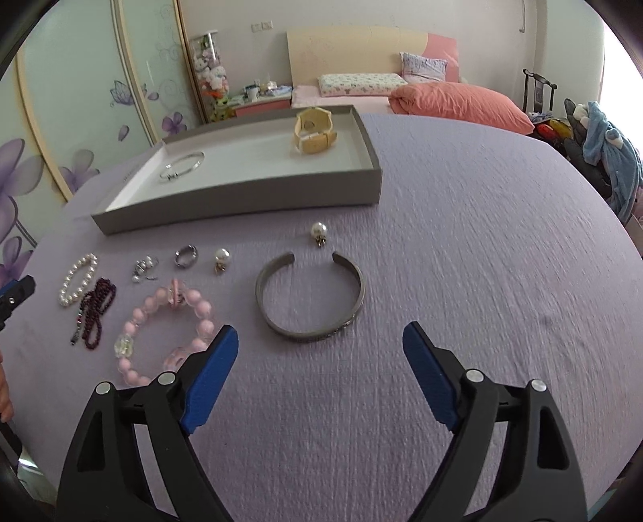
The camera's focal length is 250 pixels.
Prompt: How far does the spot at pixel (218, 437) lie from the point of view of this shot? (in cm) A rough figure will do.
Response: About 10 cm

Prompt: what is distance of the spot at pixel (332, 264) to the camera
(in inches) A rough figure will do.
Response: About 7 in

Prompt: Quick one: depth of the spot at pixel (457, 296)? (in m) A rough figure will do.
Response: About 0.14 m

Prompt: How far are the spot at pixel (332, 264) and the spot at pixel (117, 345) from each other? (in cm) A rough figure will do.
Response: About 17 cm

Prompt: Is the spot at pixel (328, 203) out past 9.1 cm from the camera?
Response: Yes

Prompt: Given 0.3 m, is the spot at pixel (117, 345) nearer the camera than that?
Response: Yes

